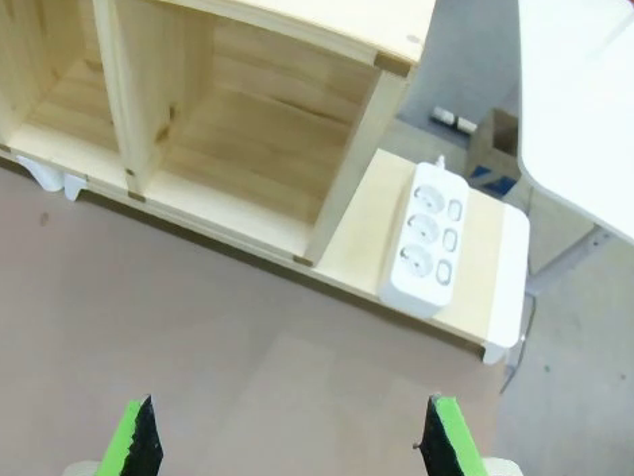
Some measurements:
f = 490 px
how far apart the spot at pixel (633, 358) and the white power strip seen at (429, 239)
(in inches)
70.1 inches
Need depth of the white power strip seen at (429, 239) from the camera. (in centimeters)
51.5 centimeters
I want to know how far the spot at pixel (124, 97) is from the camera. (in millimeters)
372 millimeters
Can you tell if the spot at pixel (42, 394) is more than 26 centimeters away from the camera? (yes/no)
yes
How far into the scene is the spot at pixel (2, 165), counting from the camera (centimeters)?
54.5 centimeters
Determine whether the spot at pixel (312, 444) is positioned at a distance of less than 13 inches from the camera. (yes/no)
no
